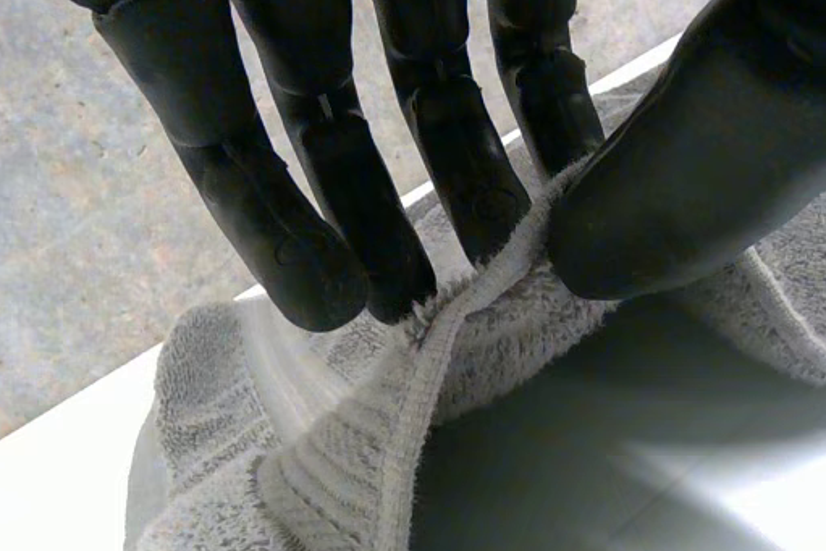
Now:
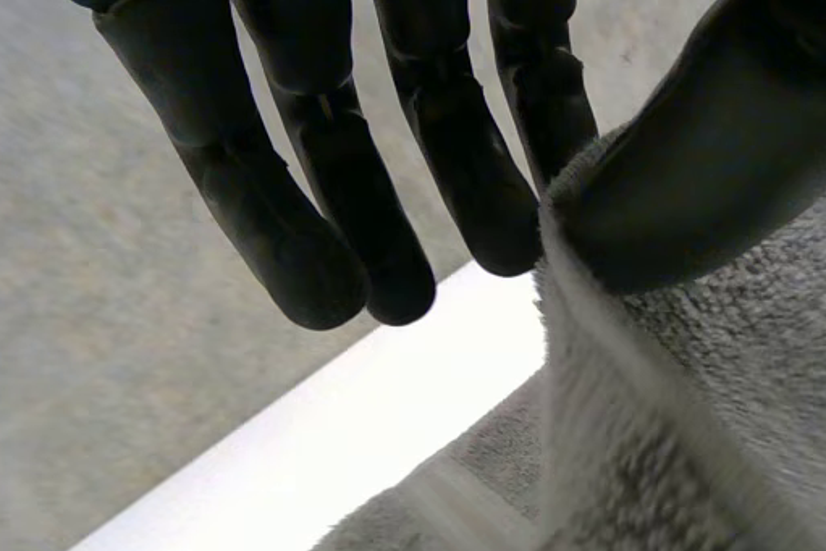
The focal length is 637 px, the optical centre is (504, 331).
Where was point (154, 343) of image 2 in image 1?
[154, 197]
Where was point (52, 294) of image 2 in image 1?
[48, 134]
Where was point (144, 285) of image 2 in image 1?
[144, 133]
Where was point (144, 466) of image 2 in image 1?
[143, 323]
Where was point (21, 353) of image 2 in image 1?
[17, 193]
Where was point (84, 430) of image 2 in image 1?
[83, 280]
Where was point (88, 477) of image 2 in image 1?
[86, 328]
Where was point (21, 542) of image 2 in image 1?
[22, 385]
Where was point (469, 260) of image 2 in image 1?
hidden
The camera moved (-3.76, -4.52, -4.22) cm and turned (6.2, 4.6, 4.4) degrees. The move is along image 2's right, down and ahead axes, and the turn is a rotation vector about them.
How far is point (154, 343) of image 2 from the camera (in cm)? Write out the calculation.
Same point in image 1: (154, 197)
Lens distortion: small
Corrected for the turn = (154, 197) rotated by (-6.2, -4.6, -4.4) degrees = (83, 293)
Parallax in x = 83 - 154 = -71 px
Pixels from centre = 83 - 504 = -421 px
Depth = (focal length * move right - pixels from centre * move ahead) / parallax = (637 * (-3.76) - (-421) * (-4.22)) / (-71) = (-2395.12 - 1776.62) / (-71) = -4171.74 / (-71) = 58.8 cm
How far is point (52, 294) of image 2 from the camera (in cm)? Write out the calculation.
Same point in image 1: (48, 134)
Lens distortion: small
Corrected for the turn = (48, 134) rotated by (-6.2, -4.6, -4.4) degrees = (-33, 236)
Parallax in x = -33 - 52 = -85 px
Pixels from centre = -33 - 504 = -537 px
Depth = (focal length * move right - pixels from centre * move ahead) / parallax = (637 * (-3.76) - (-537) * (-4.22)) / (-85) = (-2395.12 - 2266.14) / (-85) = -4661.26 / (-85) = 54.8 cm
